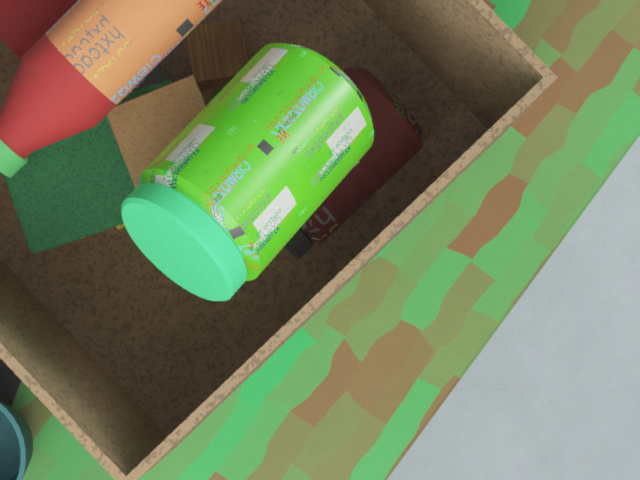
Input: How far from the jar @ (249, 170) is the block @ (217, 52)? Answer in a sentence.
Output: The distance is about 21.9 centimetres.
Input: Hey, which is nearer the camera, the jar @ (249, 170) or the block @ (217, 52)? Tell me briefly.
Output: Closer: the jar
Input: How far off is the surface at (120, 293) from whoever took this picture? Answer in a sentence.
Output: I'd estimate 92.9 centimetres.
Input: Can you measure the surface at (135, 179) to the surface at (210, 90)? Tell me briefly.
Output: Estimated: 16.3 centimetres.
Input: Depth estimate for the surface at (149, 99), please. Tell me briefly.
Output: Maybe 80.6 centimetres.
